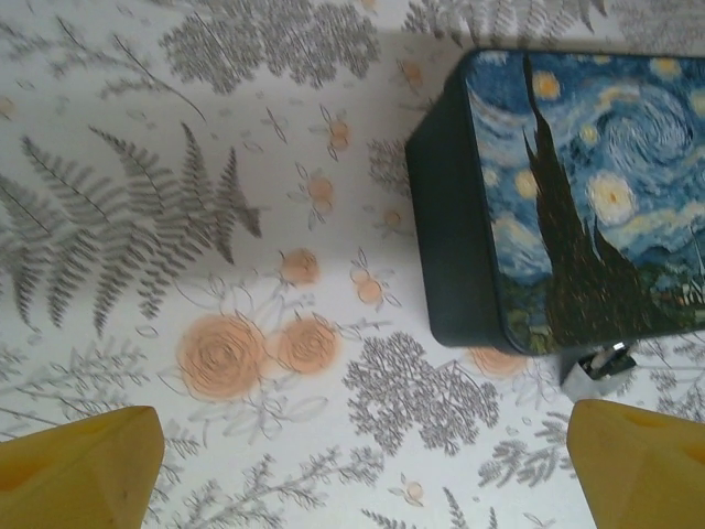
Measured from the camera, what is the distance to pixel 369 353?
22.1 cm

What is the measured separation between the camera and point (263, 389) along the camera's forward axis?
20.7 cm

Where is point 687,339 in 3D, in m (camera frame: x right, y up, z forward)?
(0.208, -0.047, 0.266)

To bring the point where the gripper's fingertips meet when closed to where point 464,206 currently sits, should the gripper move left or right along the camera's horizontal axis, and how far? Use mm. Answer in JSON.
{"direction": "right", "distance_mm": 43}

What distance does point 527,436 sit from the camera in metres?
0.23

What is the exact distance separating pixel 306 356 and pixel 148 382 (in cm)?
7.4

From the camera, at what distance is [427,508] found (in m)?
0.21

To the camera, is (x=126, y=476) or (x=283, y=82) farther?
(x=283, y=82)

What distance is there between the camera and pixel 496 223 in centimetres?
16.5

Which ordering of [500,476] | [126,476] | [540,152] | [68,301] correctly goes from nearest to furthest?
[126,476], [540,152], [68,301], [500,476]

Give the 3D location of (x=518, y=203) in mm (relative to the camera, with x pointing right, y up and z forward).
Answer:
(64, 24, 168)

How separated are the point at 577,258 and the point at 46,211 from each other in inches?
9.33

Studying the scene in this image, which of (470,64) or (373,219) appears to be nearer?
(470,64)

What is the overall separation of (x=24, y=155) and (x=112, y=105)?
0.05 meters

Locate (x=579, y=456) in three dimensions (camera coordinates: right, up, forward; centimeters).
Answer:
(4.8, -4.1, 9.0)

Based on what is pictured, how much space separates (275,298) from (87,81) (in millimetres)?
145

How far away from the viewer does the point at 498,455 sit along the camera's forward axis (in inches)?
8.90

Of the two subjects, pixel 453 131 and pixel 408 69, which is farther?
pixel 408 69

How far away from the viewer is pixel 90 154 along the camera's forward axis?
209 millimetres

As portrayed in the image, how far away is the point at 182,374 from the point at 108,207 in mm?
88

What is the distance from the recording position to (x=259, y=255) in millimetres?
218

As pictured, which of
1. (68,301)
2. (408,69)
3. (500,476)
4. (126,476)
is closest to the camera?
(126,476)

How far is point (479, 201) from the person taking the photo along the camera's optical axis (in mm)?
166

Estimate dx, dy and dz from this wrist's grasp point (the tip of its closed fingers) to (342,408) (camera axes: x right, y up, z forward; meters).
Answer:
(-0.009, -0.037, 0.119)

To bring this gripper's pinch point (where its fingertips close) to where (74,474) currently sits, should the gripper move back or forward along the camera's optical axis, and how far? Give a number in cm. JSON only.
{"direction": "back", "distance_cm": 2.6}

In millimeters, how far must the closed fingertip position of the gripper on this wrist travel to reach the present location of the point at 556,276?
110

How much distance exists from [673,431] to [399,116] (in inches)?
8.38
